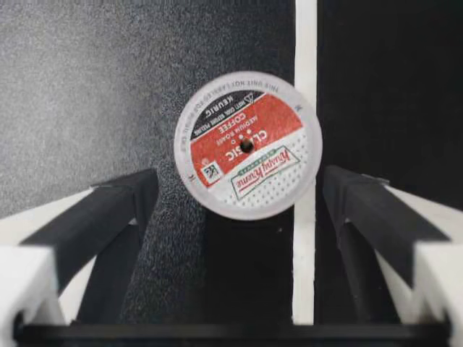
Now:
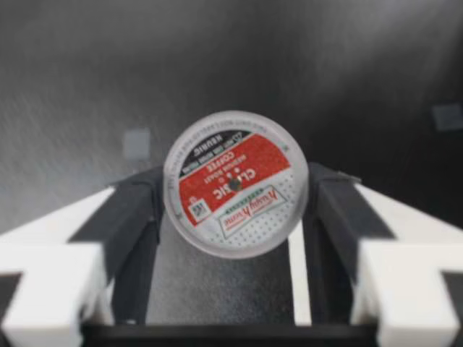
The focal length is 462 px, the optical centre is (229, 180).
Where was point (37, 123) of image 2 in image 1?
out of view
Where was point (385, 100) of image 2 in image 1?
out of view
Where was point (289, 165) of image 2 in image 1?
moved
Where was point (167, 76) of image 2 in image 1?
out of view
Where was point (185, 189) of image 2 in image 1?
moved
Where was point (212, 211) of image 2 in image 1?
moved
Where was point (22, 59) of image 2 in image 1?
out of view
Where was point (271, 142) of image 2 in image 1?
moved
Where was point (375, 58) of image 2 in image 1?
out of view
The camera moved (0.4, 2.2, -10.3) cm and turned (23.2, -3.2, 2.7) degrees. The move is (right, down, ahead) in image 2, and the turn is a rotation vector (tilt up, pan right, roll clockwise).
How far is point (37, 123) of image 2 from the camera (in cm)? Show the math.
Same point in image 1: out of view, so can't triangulate
Depth by eye ≈ 32.8 cm
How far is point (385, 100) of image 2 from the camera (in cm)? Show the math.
Same point in image 1: out of view, so can't triangulate
Depth by eye ≈ 30.7 cm
